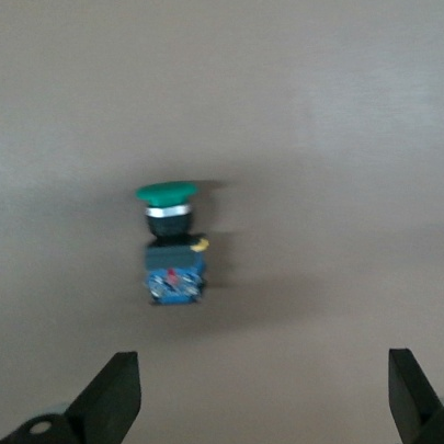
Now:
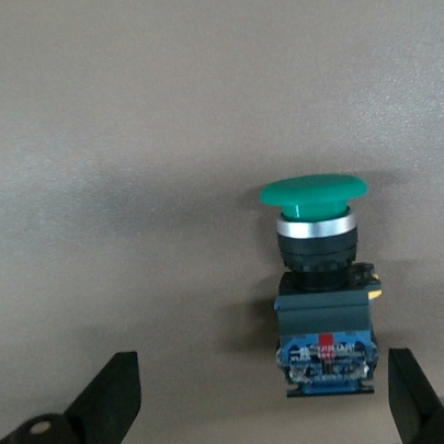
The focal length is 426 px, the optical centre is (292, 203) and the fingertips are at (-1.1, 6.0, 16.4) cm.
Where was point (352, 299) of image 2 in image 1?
[187, 250]
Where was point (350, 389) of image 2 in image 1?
[186, 301]
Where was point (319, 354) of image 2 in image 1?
[167, 281]
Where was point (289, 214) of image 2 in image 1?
[151, 204]
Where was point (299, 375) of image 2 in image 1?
[156, 292]
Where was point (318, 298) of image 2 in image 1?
[167, 249]
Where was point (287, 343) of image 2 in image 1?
[149, 275]
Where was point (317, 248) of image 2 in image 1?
[166, 222]
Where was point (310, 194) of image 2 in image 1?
[163, 193]
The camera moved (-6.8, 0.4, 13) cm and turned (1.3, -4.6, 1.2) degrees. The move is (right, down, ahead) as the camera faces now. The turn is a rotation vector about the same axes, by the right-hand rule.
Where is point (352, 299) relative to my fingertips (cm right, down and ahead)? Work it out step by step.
Same point in image 1: (187, 250)
Lens distortion: small
With the camera's turn undone = (187, 250) rotated by (-1.3, 4.6, -1.2) degrees = (223, 261)
Disparity in x = 223 - 352 = -129 px
Pixels from centre = 223 - 292 = -69 px
Depth = (focal length * move right - pixels from centre * move ahead) / disparity = (426 * (-6.8) - (-69) * 13) / (-129) = (-2896.8 - (-897)) / (-129) = -1999.8 / (-129) = 15.5 cm
Right of the camera = (x - centre x) * depth / focal length = (352 - 292) * 15.5 / 426 = 2.2 cm
Down from the camera = (y - centre y) * depth / focal length = (299 - 203) * 15.5 / 426 = 3.5 cm
From the fingertips = (right, down, depth) - fingertips = (2.2, 3.5, 15.5) - (-1.1, 6.0, 16.4) = (3.3, -2.5, -0.9) cm
Would the fingertips close on that exact spot? no
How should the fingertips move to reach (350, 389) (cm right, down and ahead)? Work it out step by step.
Same point in image 1: (186, 301)
Lens distortion: small
With the camera's turn undone = (186, 301) rotated by (-1.3, 4.6, -1.2) degrees = (223, 311)
Disparity in x = 223 - 350 = -127 px
Pixels from centre = 223 - 292 = -69 px
Depth = (focal length * move right - pixels from centre * move ahead) / disparity = (426 * (-6.8) - (-69) * 13) / (-127) = (-2896.8 - (-897)) / (-127) = -1999.8 / (-127) = 15.7 cm
Right of the camera = (x - centre x) * depth / focal length = (350 - 292) * 15.7 / 426 = 2.1 cm
Down from the camera = (y - centre y) * depth / focal length = (389 - 203) * 15.7 / 426 = 6.9 cm
From the fingertips = (right, down, depth) - fingertips = (2.1, 6.9, 15.7) - (-1.1, 6.0, 16.4) = (3.2, 0.9, -0.7) cm
Would the fingertips close on that exact spot? maybe
